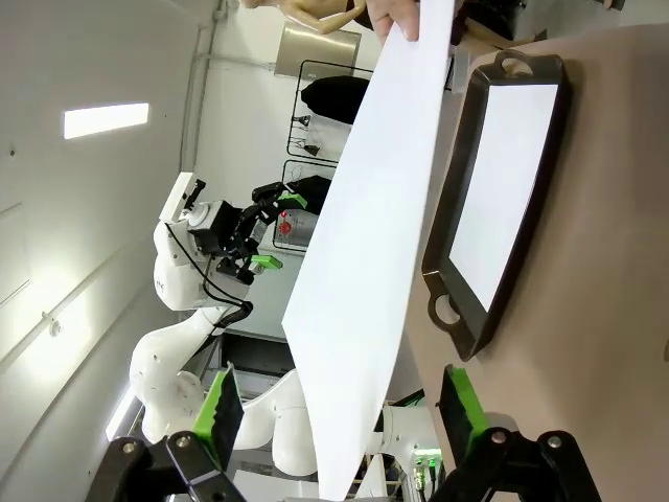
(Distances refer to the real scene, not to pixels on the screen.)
Distance of the point at column 291, row 144 relative to the point at column 493, row 149?
376.2 cm

Identify whichever of the point at column 291, row 144 and the point at column 496, row 240 lies farther from the camera.
the point at column 291, row 144

What depth would a depth sensor at the camera report for the point at column 493, row 149?
50.8 cm

Need the closer of the point at column 416, row 405 and the point at column 112, row 306 to the camera.
the point at column 416, row 405

How far does the point at column 214, row 287 lie from the point of view of this shot?
60.3 cm

Depth of the point at column 105, row 389 from the viewer?
266.3 cm

